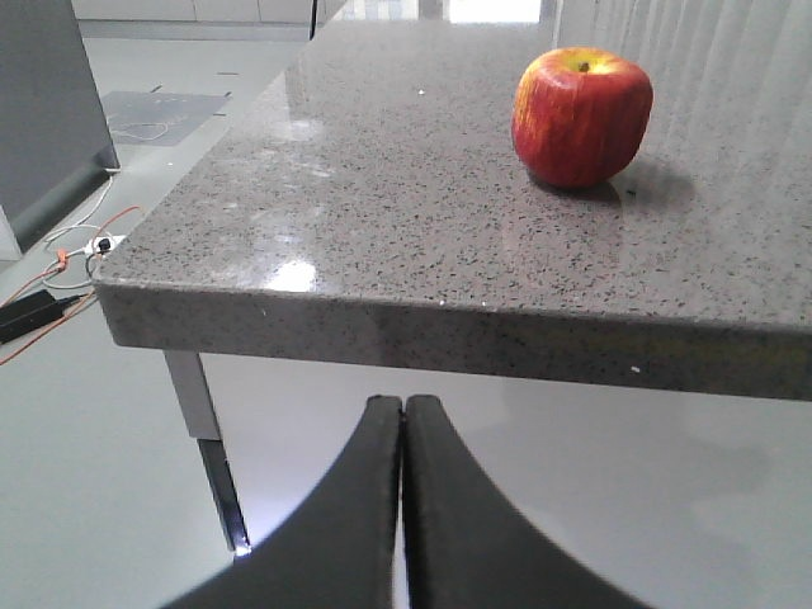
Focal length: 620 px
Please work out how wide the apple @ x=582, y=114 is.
0.07m wide.
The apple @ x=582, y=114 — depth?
Somewhere near 0.31m.
